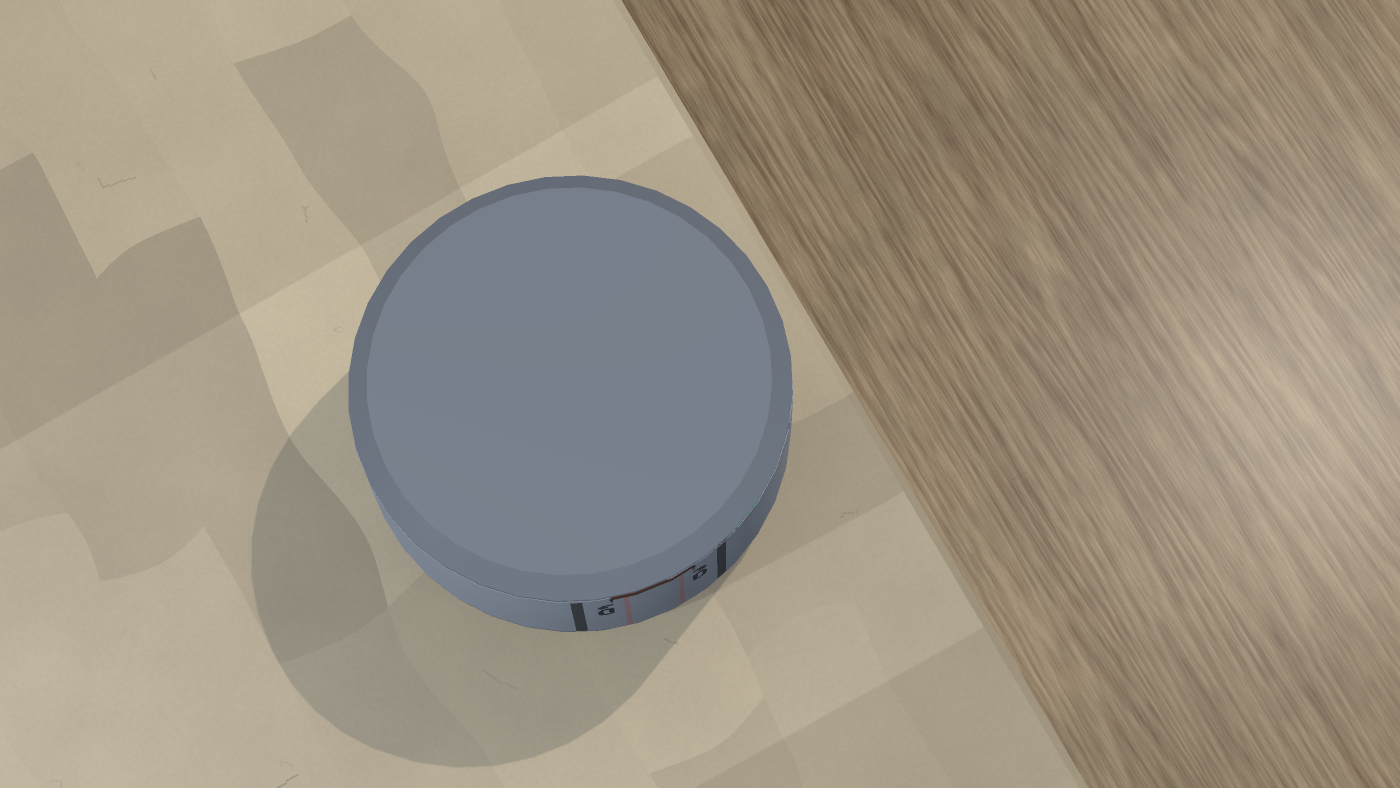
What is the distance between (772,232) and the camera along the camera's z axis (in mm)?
1510

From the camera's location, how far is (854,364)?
4.889 ft

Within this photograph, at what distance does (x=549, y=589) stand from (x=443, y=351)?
50mm

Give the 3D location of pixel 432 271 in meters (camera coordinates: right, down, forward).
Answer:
(-0.051, -0.023, 0.585)

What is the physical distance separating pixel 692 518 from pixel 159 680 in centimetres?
11.3

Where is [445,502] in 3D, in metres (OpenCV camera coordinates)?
(-0.048, 0.020, 0.571)

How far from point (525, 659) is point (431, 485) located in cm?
4.6

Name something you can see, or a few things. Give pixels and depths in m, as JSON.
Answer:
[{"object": "can", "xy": [572, 402], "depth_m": 0.577}]

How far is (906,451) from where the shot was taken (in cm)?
147.7

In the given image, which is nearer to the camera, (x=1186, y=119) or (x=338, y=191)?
(x=338, y=191)

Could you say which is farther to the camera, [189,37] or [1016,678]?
[189,37]

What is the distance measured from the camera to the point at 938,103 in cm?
152.9

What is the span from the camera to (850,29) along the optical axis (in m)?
1.542

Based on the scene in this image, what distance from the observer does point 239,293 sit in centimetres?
62.1

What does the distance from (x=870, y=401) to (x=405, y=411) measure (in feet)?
3.013

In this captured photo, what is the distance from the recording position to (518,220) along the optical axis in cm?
58.8

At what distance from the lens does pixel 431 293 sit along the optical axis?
58.4cm

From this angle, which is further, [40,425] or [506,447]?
[40,425]
